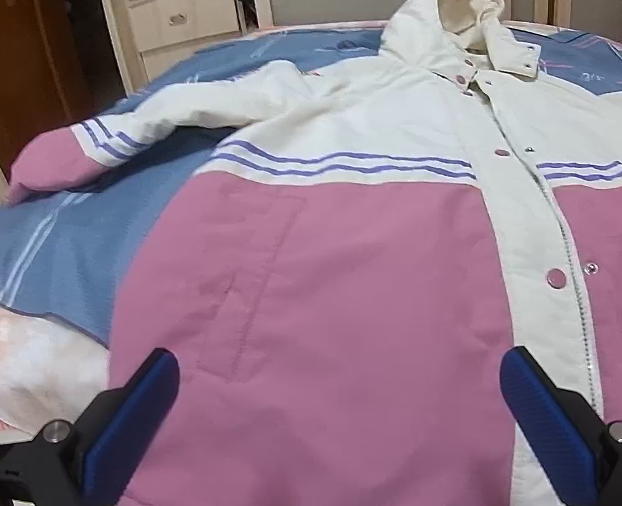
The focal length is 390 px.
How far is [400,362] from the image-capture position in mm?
194

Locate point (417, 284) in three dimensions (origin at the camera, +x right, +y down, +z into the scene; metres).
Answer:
(0.060, 0.018, 0.217)

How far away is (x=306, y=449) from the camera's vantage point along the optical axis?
0.177 m

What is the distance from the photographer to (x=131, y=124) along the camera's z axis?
1.223ft

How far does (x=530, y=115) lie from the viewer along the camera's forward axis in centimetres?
38.7

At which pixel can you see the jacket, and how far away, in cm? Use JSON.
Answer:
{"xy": [350, 291], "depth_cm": 21.9}

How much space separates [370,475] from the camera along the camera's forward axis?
6.48 inches

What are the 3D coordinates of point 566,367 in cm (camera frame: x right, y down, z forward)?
(14.5, 6.8, 18.3)

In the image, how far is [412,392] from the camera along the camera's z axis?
0.185 meters

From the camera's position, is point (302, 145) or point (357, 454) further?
point (302, 145)

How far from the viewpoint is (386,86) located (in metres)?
0.468

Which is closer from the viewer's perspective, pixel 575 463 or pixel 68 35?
pixel 575 463

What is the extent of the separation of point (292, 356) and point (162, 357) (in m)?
0.107

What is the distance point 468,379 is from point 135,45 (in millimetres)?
1581

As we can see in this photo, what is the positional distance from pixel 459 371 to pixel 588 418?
0.124m

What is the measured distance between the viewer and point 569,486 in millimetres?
62

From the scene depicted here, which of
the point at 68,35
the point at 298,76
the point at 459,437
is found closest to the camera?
the point at 459,437

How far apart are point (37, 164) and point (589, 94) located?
0.764 meters
